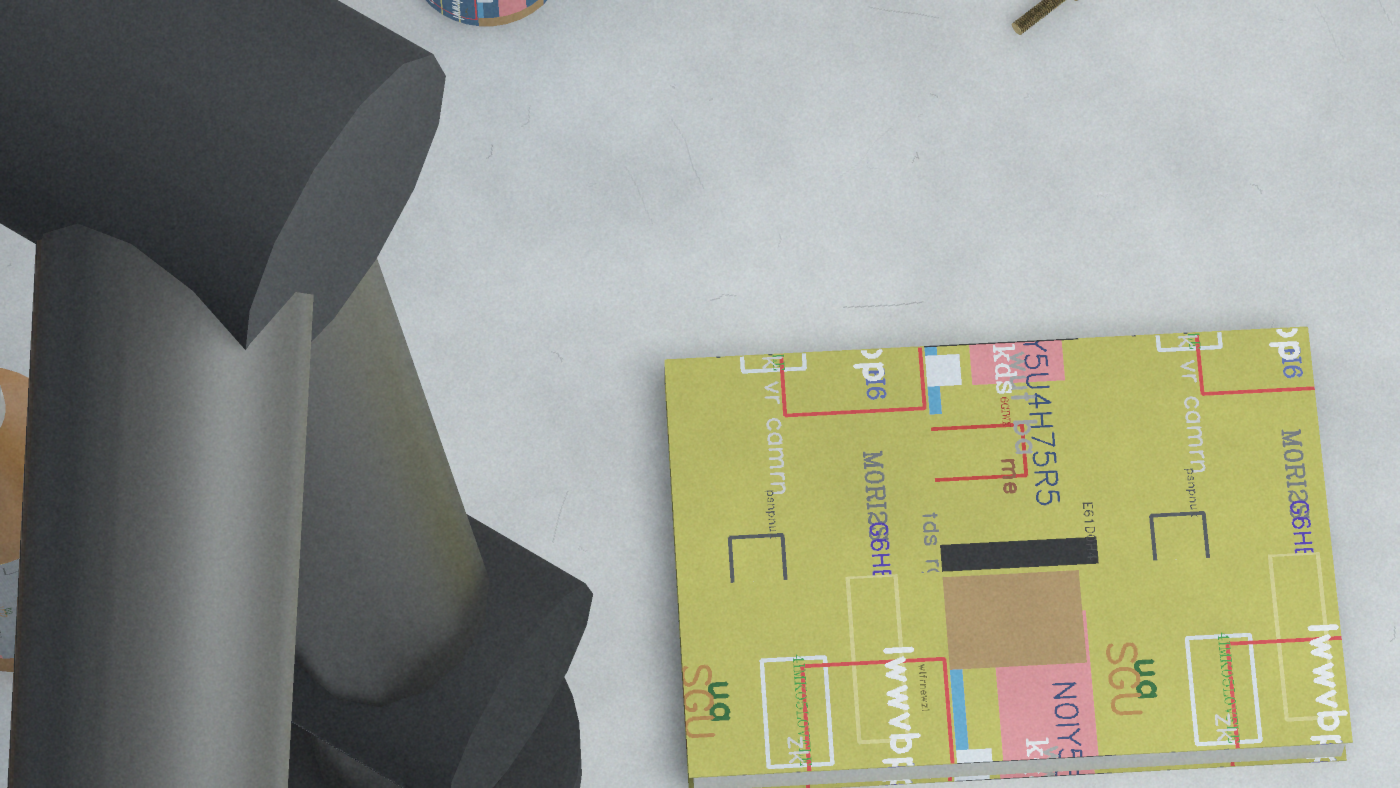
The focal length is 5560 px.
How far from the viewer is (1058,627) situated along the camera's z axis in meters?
2.06

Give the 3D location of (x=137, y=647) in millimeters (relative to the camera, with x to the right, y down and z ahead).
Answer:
(-141, 63, 1393)

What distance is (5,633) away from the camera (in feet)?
6.67

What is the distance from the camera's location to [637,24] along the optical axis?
7.133ft

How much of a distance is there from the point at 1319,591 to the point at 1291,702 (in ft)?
0.15

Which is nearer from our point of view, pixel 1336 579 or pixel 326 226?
pixel 326 226

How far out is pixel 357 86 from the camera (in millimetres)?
1384

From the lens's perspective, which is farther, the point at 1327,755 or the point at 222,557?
the point at 1327,755

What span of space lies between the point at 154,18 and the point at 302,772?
0.67m

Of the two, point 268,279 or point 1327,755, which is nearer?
point 268,279

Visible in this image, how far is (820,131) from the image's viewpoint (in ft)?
7.08

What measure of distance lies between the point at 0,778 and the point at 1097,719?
0.41 meters

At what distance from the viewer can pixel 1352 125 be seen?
7.080 feet

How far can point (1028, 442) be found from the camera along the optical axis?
2083 millimetres

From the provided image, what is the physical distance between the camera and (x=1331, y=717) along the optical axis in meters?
2.04

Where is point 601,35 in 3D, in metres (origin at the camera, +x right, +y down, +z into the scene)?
(-0.038, -0.140, 2.172)

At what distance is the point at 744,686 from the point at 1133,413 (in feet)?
0.60

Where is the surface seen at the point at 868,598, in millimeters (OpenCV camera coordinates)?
(62, 76, 2059)

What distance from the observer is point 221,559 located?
4.586 ft

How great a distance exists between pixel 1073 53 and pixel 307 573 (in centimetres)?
56.0

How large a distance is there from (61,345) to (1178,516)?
75.2 cm
